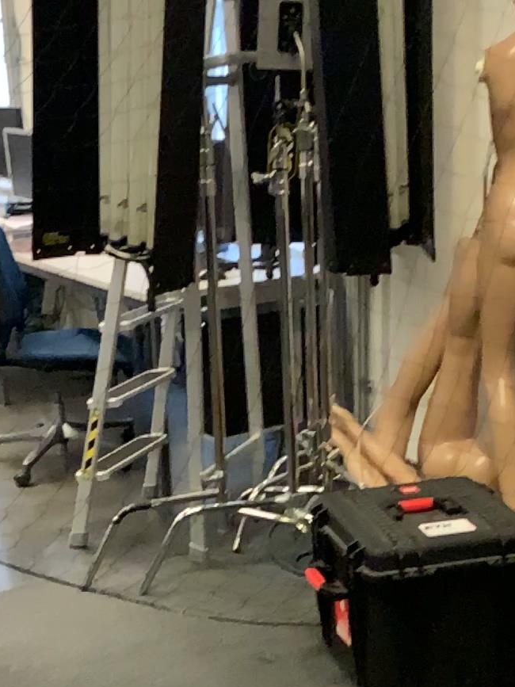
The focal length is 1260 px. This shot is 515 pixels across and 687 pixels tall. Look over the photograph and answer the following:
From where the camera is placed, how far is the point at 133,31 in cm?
353

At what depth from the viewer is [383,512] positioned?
3.08 m

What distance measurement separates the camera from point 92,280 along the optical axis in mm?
3808

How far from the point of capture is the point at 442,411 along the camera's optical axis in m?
3.99

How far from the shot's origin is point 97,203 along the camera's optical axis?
12.1 feet

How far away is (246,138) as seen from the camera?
4105 mm

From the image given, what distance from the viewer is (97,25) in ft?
11.6

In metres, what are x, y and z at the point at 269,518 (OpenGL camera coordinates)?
(0.04, -0.58, -4.15)

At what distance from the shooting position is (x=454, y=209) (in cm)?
418

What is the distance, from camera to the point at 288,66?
4.05 m
